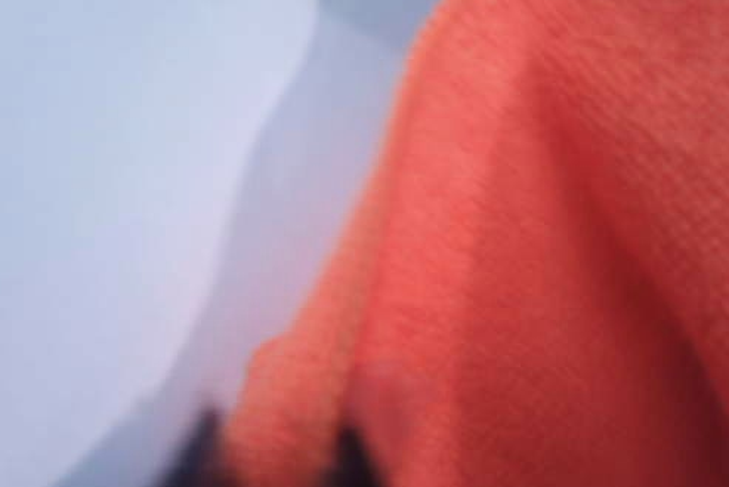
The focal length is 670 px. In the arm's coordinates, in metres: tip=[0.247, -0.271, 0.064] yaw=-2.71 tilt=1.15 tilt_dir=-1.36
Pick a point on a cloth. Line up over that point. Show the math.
Cloth: pixel (549, 321)
Going straight down, the gripper lands at: (228, 461)
Gap right in the image ≈ 0.053 m
Gap up in the image ≈ 0.027 m
Image right, in the arm's axes = (cos(yaw), sin(yaw)) = (cos(-2.71), sin(-2.71)) = (-0.908, -0.418)
Image up, in the arm's axes = (-sin(yaw), cos(yaw)) = (0.418, -0.908)
Move = gap right * image right + gap up * image up = 0.053 * (-0.908, -0.418) + 0.027 * (0.418, -0.908) = (-0.037, -0.047) m
Target = tip + move = (0.247, -0.271) + (-0.037, -0.047) = (0.210, -0.318) m
Distance to move = sqrt((-0.037)^2 + (-0.047)^2) = 0.060 m
Already lined up (within 0.02 m)? 0.060 >= 0.02, so no
